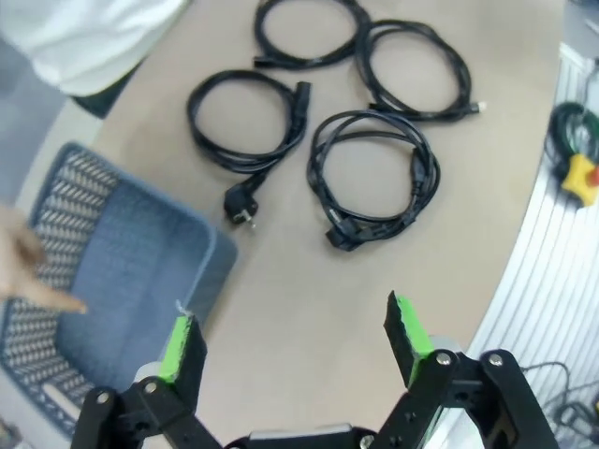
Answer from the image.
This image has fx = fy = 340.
Prompt: Tell me the distance from the camera to the spot at pixel (555,92).
Response: 40.4 cm

Prompt: how much further back is the spot at pixel (216,57) compared to the spot at pixel (307,411)
Response: 6.3 cm

Prompt: For this image, determine the depth of the spot at pixel (495,189).
Response: 39.3 cm

Prompt: Estimate depth: the spot at pixel (267,303).
Response: 39.5 cm

Prompt: In this picture, how far from the camera is the spot at pixel (89,265)?
Response: 41.3 cm

Prompt: Can you tell how far the spot at pixel (458,246) is from the camera?
Response: 38.8 cm

